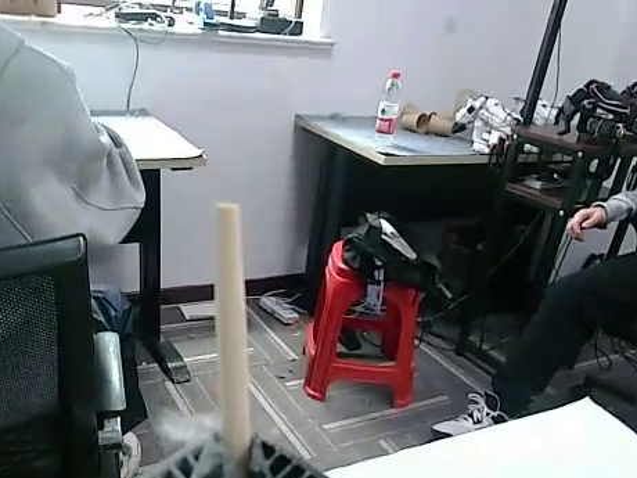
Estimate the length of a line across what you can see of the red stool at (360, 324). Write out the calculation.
Physical size ≈ 31.4 cm
Edges: (314, 320), (414, 330)
Size in the image = √((414 − 314)² + (330 − 320)²) = 100 px
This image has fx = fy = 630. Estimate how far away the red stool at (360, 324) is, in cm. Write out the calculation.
Distance = focal length × physical size ÷ size in the image = 630 × 31.4 ÷ 100 = 197.8 cm
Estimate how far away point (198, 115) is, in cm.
228.3
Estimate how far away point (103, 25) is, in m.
2.021
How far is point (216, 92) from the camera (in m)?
2.274
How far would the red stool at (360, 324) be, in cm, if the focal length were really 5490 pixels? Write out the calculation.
Distance = focal length × physical size ÷ size in the image = 5490 × 31.4 ÷ 100 = 1723.9 cm
